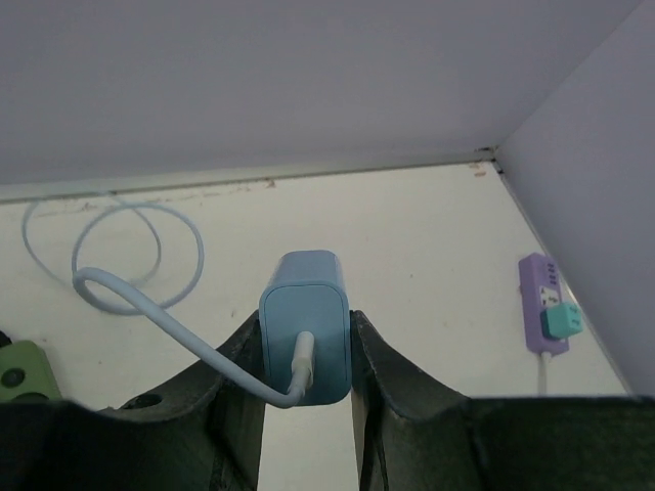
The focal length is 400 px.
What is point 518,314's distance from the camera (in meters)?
0.61

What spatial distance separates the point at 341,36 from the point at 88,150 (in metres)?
0.32

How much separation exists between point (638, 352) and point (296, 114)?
653 mm

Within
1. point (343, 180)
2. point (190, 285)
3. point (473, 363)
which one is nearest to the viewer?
point (190, 285)

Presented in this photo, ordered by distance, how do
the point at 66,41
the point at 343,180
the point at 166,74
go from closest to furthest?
the point at 66,41 → the point at 166,74 → the point at 343,180

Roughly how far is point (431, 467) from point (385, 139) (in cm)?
64.5

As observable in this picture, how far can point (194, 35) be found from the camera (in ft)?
1.25

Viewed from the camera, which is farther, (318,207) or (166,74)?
(318,207)

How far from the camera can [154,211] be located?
491 mm

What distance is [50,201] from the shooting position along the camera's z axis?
458 millimetres

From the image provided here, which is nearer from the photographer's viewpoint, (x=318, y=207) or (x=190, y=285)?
(x=190, y=285)

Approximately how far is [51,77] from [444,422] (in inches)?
18.42

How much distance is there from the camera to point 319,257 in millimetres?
154

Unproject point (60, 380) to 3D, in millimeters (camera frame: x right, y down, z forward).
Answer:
(-263, 126, 379)

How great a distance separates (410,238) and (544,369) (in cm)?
27.1

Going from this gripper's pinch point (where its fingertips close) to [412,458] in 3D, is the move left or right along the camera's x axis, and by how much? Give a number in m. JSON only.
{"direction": "right", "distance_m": 0.018}

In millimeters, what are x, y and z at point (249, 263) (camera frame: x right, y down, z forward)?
(-106, 18, 500)

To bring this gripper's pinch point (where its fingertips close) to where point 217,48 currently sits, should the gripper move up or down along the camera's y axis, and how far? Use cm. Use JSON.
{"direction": "up", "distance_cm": 22.8}

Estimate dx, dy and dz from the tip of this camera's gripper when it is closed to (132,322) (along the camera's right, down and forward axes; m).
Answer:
(-0.208, 0.055, 0.276)

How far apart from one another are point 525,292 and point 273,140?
0.45 meters

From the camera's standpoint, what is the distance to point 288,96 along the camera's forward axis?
493mm

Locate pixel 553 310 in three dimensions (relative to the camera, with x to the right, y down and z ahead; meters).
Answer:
(0.310, 0.087, 0.560)

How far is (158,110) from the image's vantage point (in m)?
0.45

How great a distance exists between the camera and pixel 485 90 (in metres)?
0.62

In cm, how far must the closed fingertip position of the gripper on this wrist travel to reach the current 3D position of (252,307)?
34.2

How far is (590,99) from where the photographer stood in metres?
0.65

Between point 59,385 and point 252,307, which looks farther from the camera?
point 252,307
